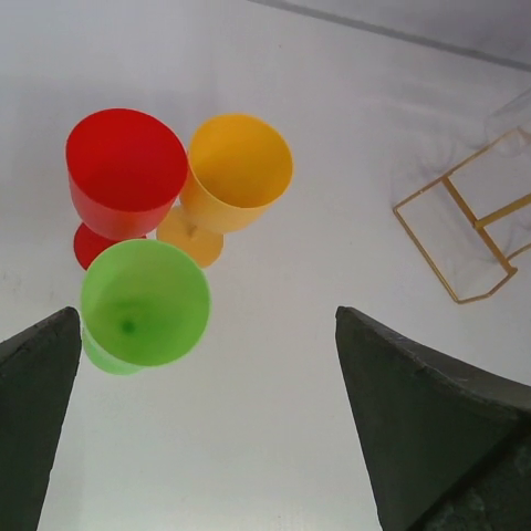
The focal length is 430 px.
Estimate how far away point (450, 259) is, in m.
0.570
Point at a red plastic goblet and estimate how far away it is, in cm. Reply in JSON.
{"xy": [127, 160], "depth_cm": 34.2}
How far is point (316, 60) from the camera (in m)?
0.609
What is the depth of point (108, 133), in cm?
31.6
